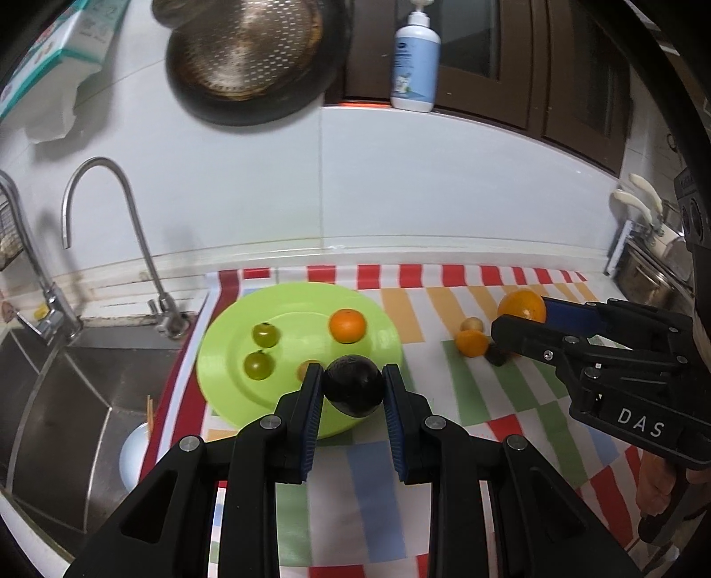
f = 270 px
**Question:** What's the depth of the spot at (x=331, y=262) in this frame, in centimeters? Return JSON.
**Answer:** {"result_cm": 38.8}

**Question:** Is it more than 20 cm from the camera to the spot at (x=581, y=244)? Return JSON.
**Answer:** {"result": true}

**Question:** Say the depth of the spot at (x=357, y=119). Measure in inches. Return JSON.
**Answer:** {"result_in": 11.1}

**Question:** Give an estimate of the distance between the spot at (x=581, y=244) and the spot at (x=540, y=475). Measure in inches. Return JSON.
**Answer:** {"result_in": 25.0}

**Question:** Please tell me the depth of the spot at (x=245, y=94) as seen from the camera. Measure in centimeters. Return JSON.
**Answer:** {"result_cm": 21.2}

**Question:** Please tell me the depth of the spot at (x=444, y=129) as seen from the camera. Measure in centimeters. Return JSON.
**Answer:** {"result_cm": 29.6}

